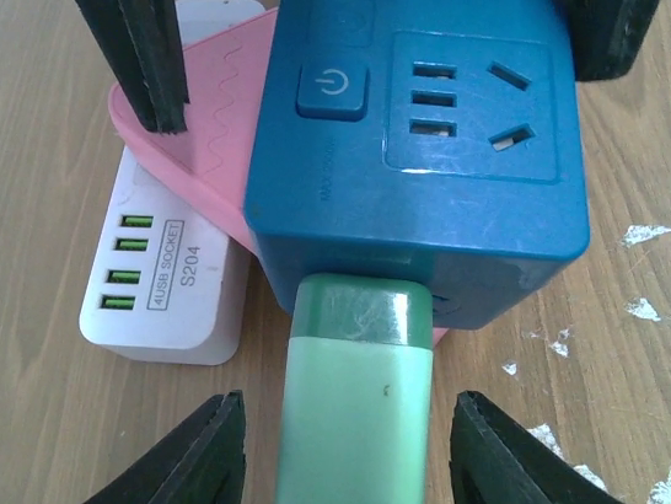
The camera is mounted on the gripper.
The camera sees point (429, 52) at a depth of 0.092 m.
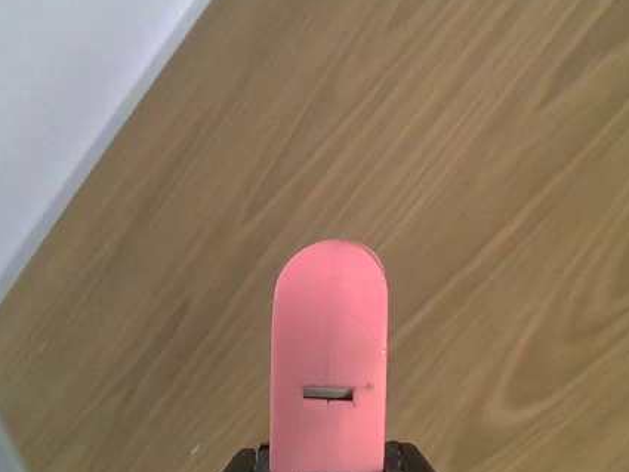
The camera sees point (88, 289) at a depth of 0.362 m.
